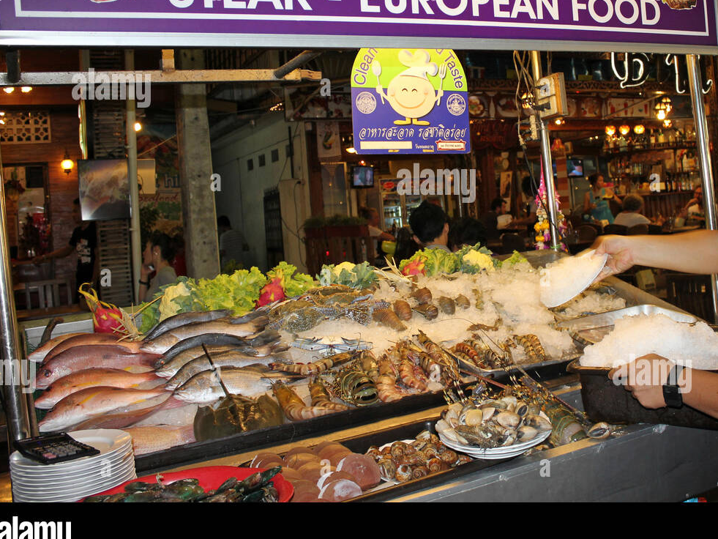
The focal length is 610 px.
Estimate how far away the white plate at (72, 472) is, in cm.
193.4
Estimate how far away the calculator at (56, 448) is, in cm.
197.2
